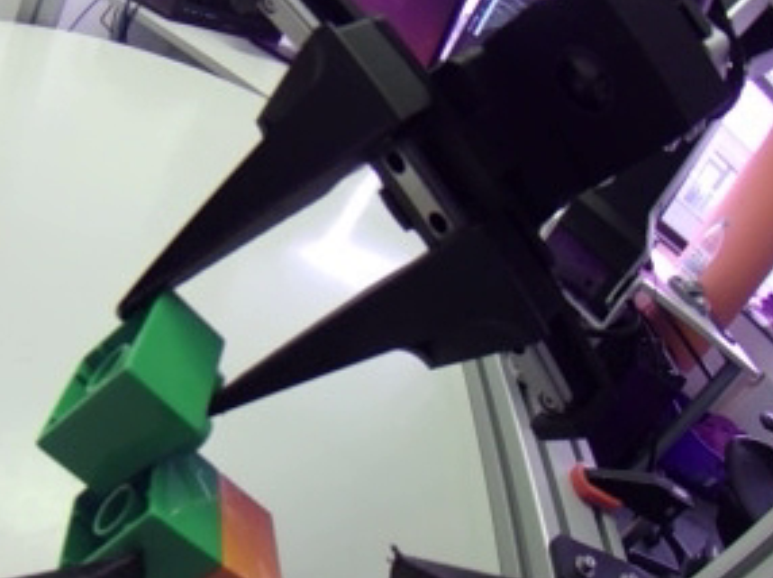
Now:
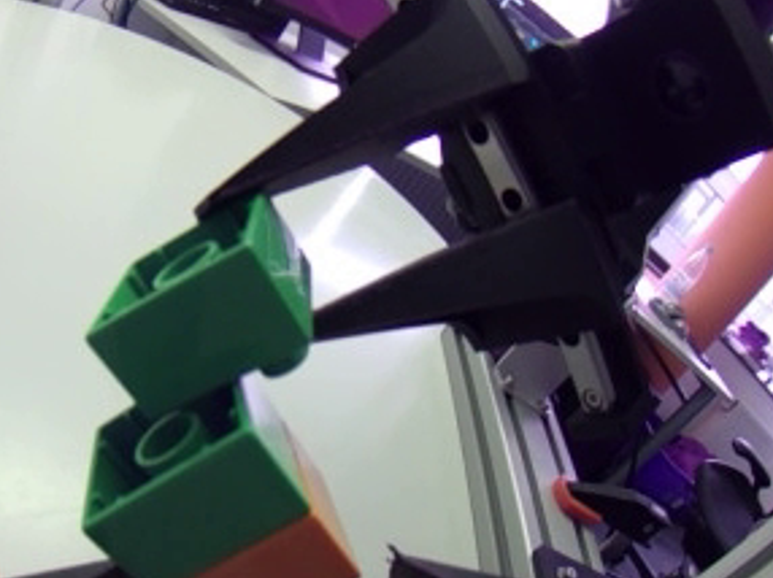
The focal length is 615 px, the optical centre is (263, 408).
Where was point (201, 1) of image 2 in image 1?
[198, 10]
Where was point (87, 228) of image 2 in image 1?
[91, 246]
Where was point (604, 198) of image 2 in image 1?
moved
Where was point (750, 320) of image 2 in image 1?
[771, 291]
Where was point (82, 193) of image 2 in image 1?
[85, 211]
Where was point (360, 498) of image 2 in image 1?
[375, 498]
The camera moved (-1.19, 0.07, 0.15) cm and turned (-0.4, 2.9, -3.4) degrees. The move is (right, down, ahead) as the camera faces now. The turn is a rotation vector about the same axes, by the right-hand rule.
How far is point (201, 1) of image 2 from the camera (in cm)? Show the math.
Same point in image 1: (198, 10)
Lens distortion: too large to triangulate
Depth ≈ 116.1 cm
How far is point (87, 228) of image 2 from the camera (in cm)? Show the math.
Same point in image 1: (91, 246)
Lens distortion: too large to triangulate
Depth ≈ 38.3 cm
